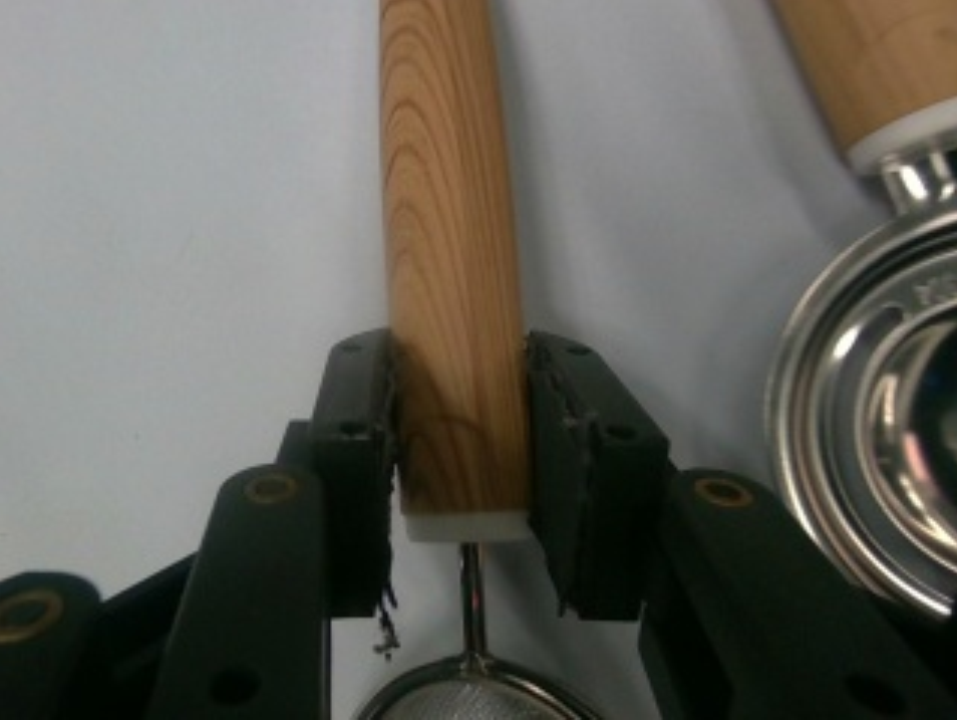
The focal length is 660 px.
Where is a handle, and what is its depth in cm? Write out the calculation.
Pixel: (449, 215)
Endpoints: (390, 272), (516, 264)
Span in pixels = √((516 - 390)² + (272 - 264)²) = 126 px
Real span ≈ 1.8 cm
Depth = focal length · real span / span in pixels = 660 · 1.8 / 126 = 9.4 cm
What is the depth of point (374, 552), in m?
0.078
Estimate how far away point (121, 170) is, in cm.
14.1
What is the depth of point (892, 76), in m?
0.096
